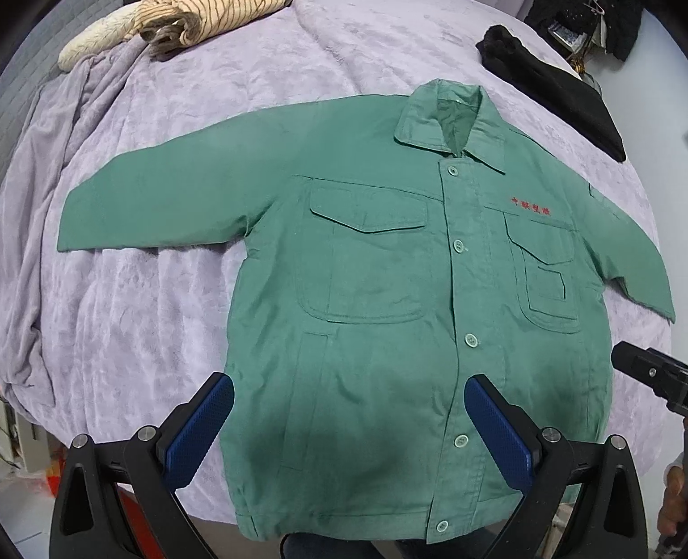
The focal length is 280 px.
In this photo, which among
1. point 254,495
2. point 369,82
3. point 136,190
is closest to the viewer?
point 254,495

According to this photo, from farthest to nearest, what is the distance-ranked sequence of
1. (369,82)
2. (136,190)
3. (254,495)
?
(369,82)
(136,190)
(254,495)

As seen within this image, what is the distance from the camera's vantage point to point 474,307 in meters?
0.253

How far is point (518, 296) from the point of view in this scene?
261mm

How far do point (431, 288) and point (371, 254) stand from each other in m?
0.068

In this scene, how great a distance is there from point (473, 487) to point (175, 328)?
1.114 ft

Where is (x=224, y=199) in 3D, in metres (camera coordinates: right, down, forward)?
(-0.130, -0.088, 0.272)

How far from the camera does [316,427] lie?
0.692 feet

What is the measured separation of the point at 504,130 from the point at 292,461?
0.508 m

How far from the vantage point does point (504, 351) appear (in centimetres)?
23.3

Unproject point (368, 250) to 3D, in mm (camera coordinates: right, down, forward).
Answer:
(24, -28, 266)

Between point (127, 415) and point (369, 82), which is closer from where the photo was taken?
point (127, 415)

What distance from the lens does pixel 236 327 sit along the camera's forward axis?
0.233 meters

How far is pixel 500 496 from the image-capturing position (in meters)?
0.186

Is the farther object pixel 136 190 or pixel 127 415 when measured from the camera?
pixel 136 190

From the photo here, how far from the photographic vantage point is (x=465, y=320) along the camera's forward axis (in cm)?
24.6

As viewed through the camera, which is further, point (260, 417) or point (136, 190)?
point (136, 190)

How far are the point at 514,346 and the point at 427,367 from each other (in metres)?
0.101

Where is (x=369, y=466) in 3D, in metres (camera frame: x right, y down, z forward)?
(0.022, 0.163, 0.200)

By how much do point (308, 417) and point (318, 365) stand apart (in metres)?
0.047

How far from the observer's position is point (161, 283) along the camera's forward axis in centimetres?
24.9

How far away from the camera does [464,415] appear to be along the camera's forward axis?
21.0 centimetres

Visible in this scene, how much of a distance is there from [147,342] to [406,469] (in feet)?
0.927
